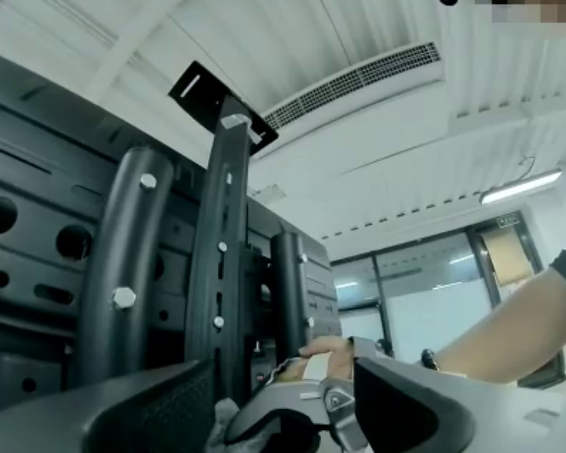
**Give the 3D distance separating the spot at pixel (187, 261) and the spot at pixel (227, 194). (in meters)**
0.121 m

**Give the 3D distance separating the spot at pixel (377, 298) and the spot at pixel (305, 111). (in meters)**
2.997 m

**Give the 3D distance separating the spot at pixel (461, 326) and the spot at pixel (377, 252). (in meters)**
1.821 m

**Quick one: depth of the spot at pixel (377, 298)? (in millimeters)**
3186 mm

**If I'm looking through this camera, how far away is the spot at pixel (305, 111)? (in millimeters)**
1305 mm

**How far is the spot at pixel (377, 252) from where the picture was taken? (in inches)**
142.5 in

